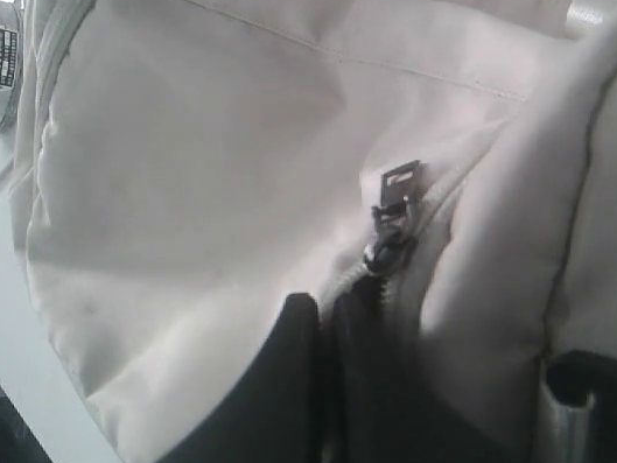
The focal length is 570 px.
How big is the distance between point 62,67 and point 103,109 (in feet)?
0.108

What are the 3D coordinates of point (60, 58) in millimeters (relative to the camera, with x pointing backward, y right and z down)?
(-320, -139, -97)

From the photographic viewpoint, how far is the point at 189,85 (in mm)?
317

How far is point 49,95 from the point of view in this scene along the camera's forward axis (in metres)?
0.327

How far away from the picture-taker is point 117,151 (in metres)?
0.322

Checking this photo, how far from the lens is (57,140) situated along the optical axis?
1.037ft

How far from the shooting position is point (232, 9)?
1.064 feet

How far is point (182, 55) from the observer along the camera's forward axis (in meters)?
0.318

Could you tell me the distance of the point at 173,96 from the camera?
1.049ft

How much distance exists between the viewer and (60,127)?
31.6cm

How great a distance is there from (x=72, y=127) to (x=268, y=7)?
0.128m

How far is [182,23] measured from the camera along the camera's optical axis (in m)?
0.324

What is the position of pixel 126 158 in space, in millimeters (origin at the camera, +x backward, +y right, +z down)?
(-322, -102, -41)

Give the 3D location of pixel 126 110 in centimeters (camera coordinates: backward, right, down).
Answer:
(-32.2, -10.2, -6.8)
